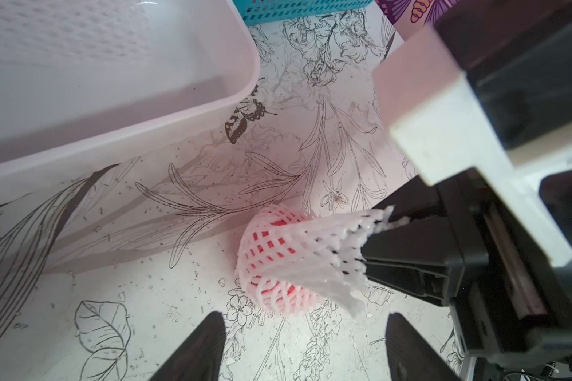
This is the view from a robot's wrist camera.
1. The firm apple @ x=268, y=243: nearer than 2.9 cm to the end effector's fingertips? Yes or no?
No.
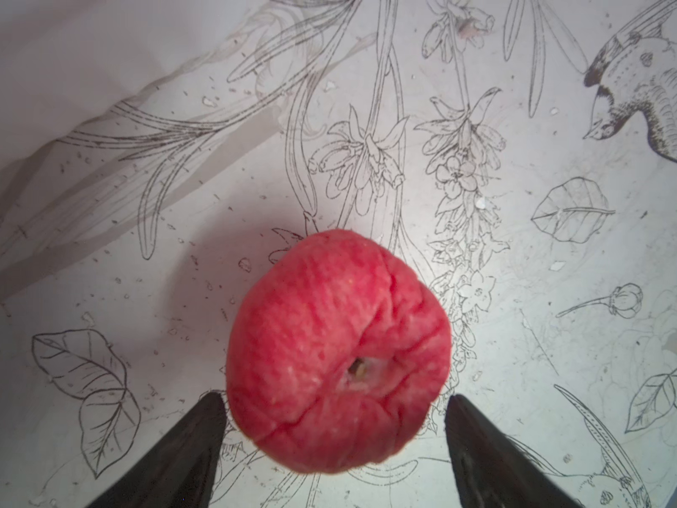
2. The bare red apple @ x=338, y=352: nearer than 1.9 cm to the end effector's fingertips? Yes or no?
No.
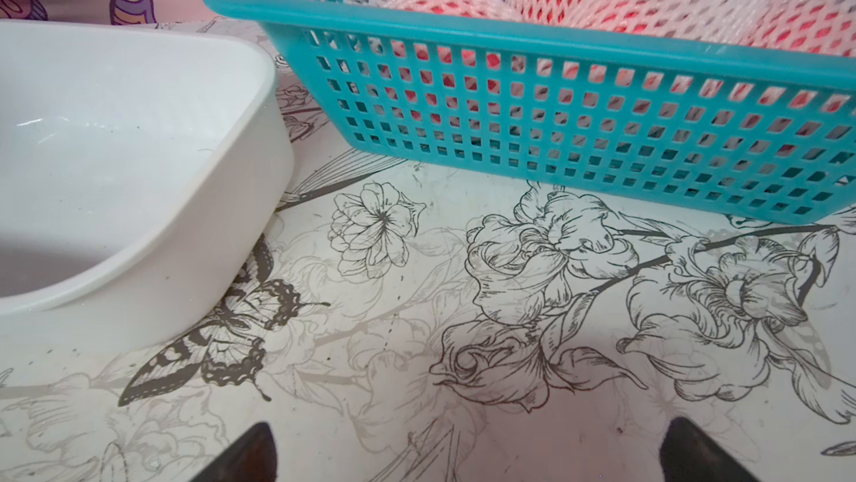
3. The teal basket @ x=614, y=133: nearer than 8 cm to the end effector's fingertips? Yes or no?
No.
